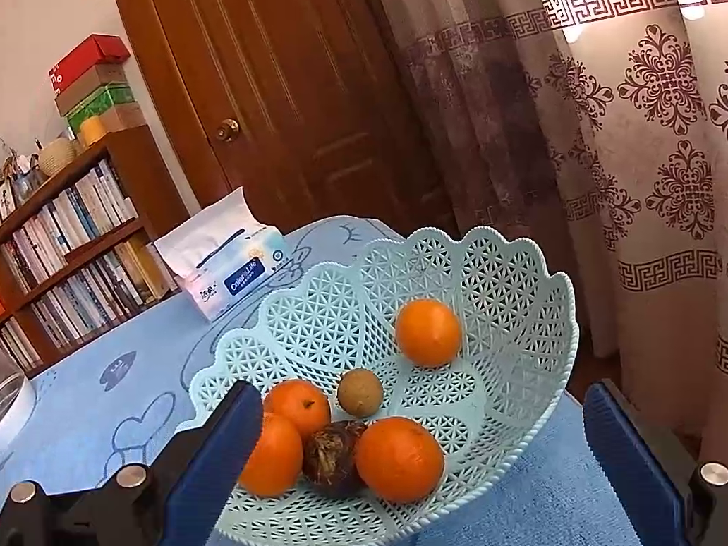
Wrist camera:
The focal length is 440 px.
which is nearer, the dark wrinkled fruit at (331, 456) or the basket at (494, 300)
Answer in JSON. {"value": "dark wrinkled fruit"}
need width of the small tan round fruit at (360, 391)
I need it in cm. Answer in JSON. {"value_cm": 2.8}
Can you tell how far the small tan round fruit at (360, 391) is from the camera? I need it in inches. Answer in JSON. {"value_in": 8.9}
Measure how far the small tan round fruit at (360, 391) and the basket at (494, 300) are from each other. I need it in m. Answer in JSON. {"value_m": 0.093}
